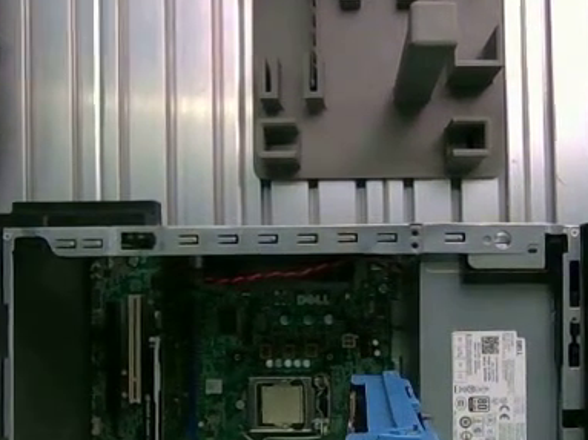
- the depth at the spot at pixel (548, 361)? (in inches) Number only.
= 13.0
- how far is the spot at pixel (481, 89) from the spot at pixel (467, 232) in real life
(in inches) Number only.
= 8.5
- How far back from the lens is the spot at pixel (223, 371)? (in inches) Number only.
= 19.2
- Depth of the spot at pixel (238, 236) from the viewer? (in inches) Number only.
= 13.4
